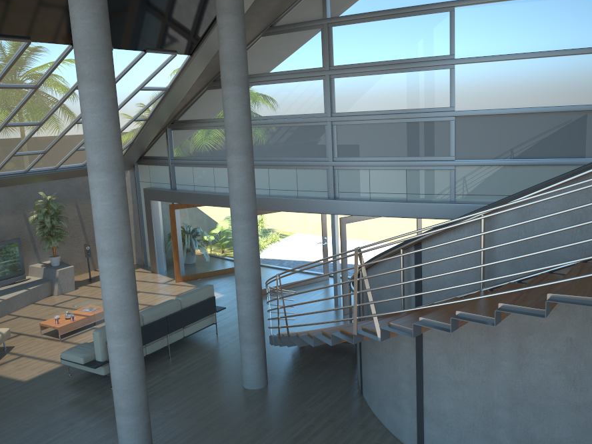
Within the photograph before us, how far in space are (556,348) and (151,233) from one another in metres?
12.1

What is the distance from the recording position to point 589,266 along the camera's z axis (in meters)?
4.72

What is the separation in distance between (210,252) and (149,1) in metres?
7.21

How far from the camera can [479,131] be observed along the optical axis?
409 inches

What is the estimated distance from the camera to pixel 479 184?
415 inches

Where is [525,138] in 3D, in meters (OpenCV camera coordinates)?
(3.93, -1.43, 10.06)

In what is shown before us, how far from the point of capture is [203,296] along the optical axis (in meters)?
10.8

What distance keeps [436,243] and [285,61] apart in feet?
23.5

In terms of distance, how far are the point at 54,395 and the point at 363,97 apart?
292 inches

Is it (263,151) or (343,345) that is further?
(263,151)

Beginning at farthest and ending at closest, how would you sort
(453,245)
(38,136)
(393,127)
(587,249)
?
1. (38,136)
2. (393,127)
3. (453,245)
4. (587,249)

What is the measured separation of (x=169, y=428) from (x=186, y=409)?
1.73ft

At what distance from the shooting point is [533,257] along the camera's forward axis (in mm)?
5306

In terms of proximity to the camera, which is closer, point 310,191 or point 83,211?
point 310,191

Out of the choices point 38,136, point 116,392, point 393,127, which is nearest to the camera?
point 116,392

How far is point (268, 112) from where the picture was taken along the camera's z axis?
12.6 metres

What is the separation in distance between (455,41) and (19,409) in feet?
29.8

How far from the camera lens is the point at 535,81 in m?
9.84

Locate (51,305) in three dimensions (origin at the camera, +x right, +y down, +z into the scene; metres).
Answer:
(-5.56, 1.89, 13.50)

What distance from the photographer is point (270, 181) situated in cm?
1290

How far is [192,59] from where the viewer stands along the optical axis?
11734 millimetres

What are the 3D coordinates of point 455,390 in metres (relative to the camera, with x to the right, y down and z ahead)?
(1.67, 1.77, 6.19)

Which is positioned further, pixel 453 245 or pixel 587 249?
pixel 453 245
